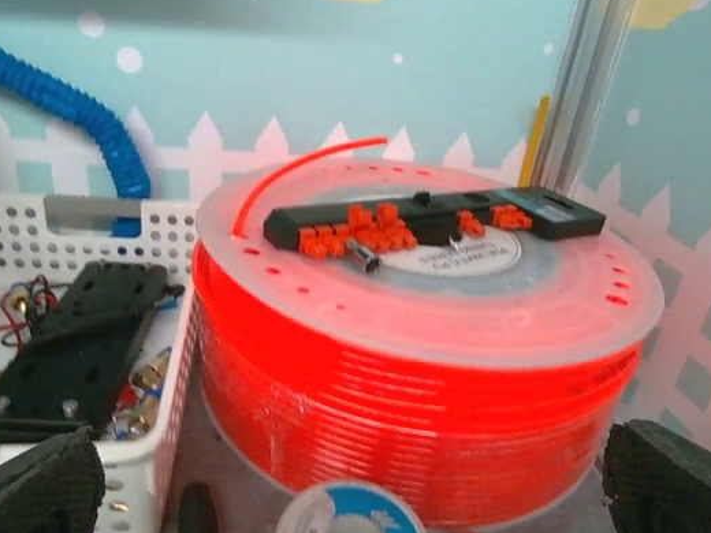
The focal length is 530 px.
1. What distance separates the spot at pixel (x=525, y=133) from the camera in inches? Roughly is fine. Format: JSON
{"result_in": 20}
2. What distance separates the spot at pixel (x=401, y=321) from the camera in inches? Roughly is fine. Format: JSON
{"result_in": 10}
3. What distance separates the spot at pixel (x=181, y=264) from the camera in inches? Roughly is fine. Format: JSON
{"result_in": 19}
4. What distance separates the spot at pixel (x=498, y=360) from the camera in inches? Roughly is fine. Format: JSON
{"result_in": 10}
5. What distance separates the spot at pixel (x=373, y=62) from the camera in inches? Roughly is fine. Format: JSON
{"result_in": 18}
